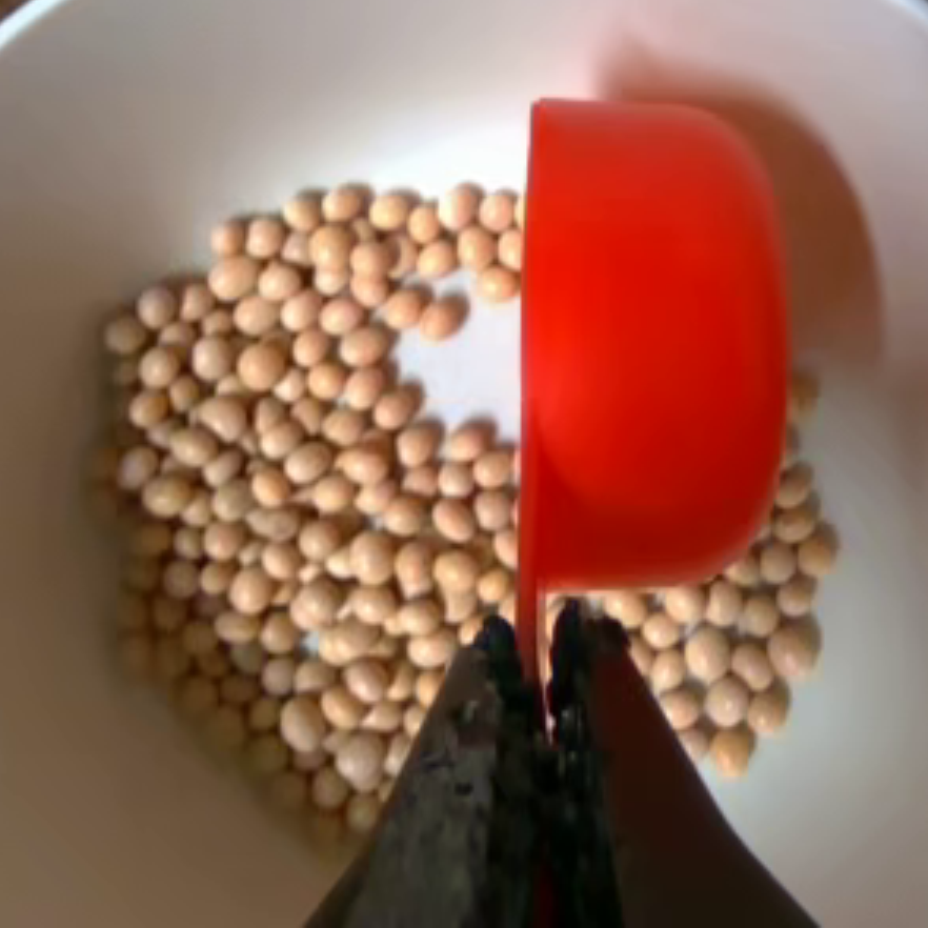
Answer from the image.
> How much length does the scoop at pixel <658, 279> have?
5.4 centimetres
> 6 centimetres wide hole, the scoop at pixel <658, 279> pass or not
yes
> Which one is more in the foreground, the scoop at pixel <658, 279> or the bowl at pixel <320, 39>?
the scoop
